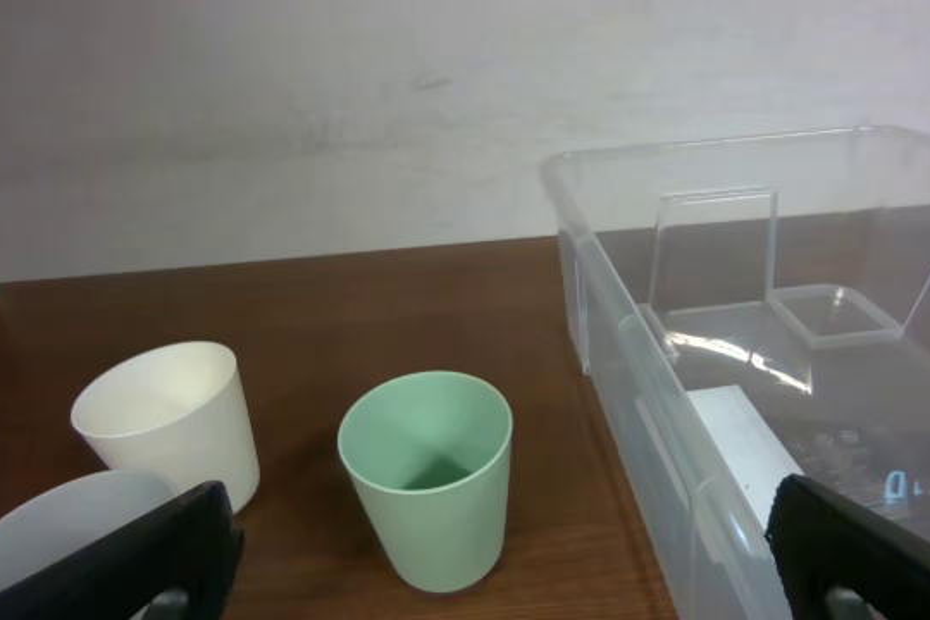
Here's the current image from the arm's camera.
Dragging a cursor across the photo from the right edge to the left edge, which would it pass first, the green cup at <426, 431> or the white cup at <126, 415>?
the green cup
Should a centred tool travel towards or away from the right side of the frame to grab the white cup at <126, 415>?
away from
When packing items in order from the camera's right side to its left side, would the gripper be packed before the green cup at <426, 431>?
yes
